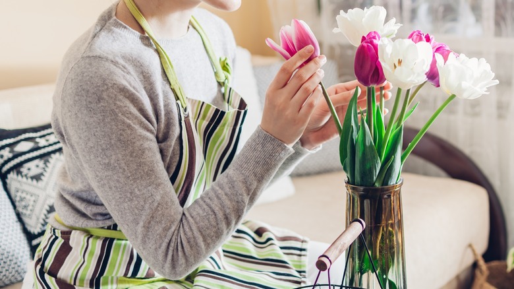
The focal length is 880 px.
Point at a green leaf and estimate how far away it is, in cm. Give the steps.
Pixel: (347, 125)
Edges: (341, 164), (357, 88)
Size in pixels = sqrt((357 - 341)^2 + (164 - 88)^2) = 78 px
True size ≈ 13.9 cm
Distance = focal length * true size / size in pixels = 880 * 13.9 / 78 = 156.8 cm
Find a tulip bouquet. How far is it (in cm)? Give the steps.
Pixel: (406, 78)
Edges: (360, 185), (420, 31)
Size in pixels = sqrt((420 - 360)^2 + (185 - 31)^2) = 165 px
True size ≈ 28.6 cm
Distance = focal length * true size / size in pixels = 880 * 28.6 / 165 = 152.5 cm
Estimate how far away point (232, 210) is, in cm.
173.3
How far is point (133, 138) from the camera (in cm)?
169.2
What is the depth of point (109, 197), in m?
1.701
